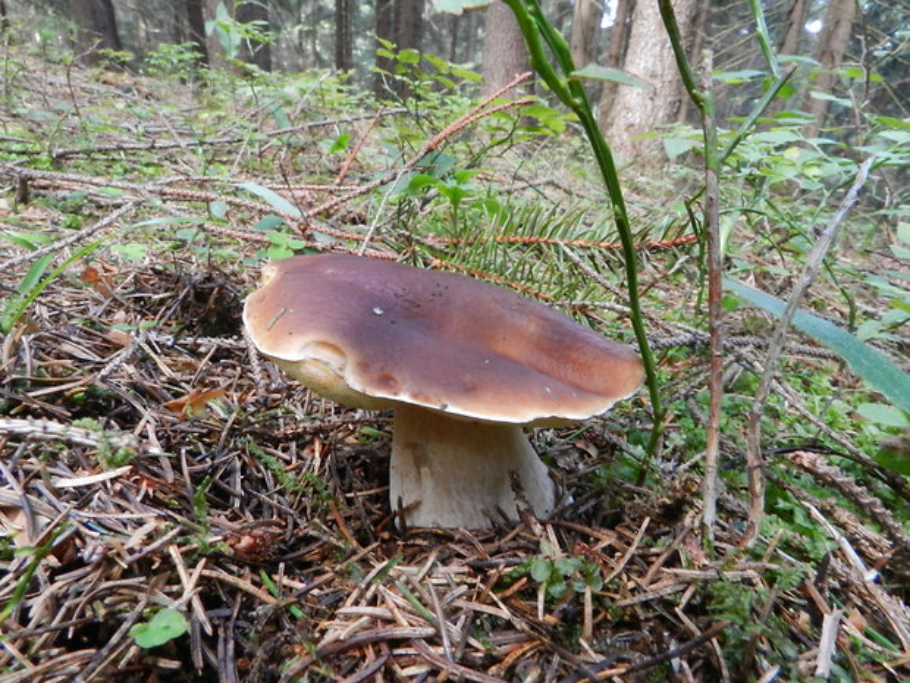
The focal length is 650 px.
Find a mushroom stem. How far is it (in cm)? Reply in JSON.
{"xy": [461, 470], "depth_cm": 20.9}
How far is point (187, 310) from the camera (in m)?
0.291
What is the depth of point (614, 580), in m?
0.180
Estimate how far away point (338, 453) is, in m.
0.233
